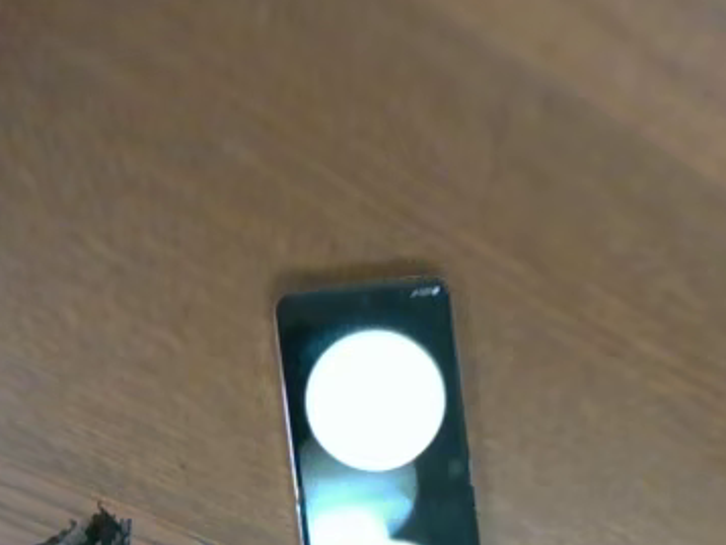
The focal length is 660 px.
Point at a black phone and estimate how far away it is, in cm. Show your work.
Location: (364, 335)
Opposite edges: (297, 497), (468, 476)
Span in pixels = sqrt((468 - 297)^2 + (497 - 476)^2) = 172 px
Actual span: about 7.0 cm
Depth = focal length * actual span / span in pixels = 660 * 7.0 / 172 = 26.9 cm
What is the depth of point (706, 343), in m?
0.310
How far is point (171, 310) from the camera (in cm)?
26.0
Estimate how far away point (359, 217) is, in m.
0.278
